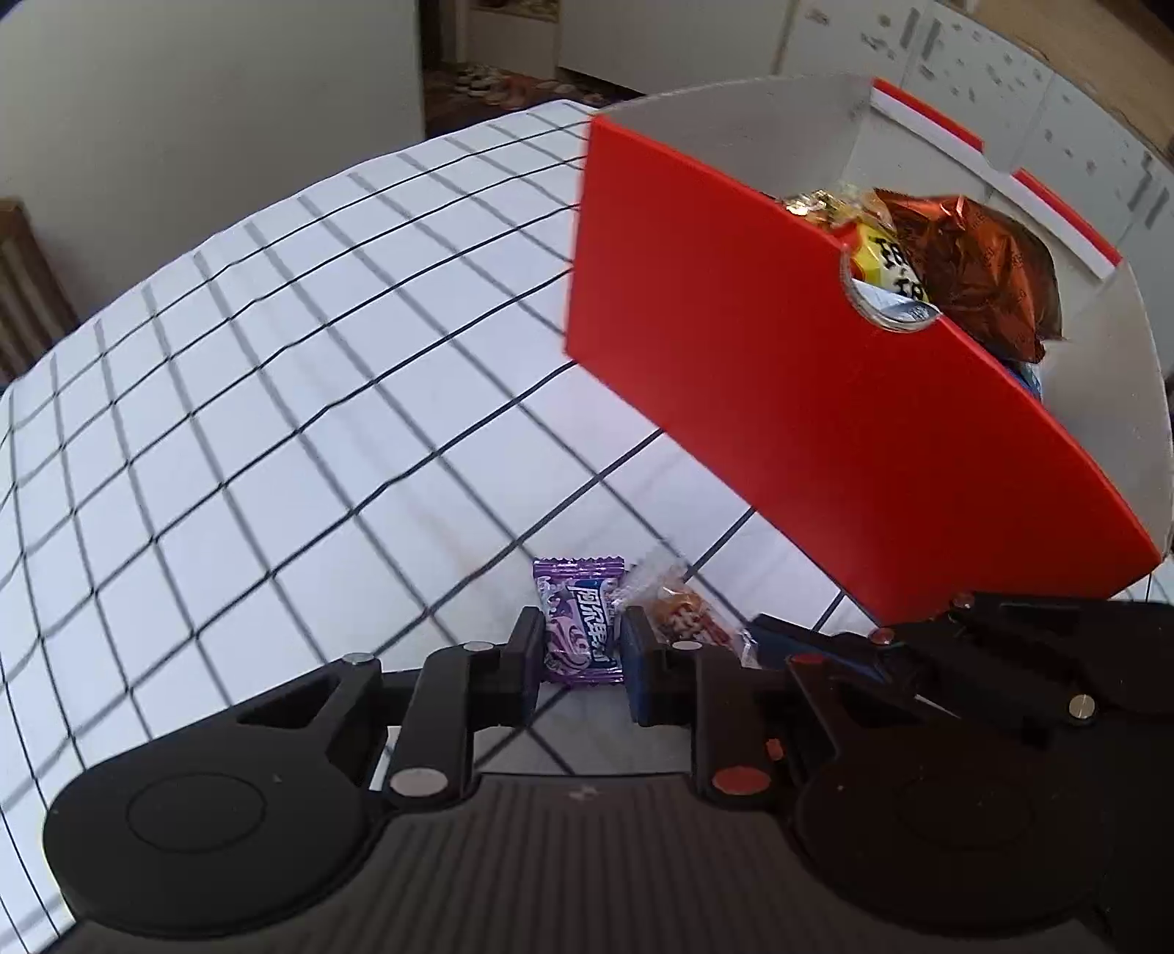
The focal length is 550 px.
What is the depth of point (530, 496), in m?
0.20
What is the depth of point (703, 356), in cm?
17.6
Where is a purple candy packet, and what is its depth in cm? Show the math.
Position in the image: (572, 588)
Edges: (578, 558), (578, 683)
Size in pixels = 683 − 558 = 125 px
Actual size ≈ 3.7 cm
Distance from the camera = focal length × actual size / size in pixels = 550 × 3.7 / 125 = 16.3 cm
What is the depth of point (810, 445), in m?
0.16
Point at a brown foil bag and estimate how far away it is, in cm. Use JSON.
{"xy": [984, 269], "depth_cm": 16.9}
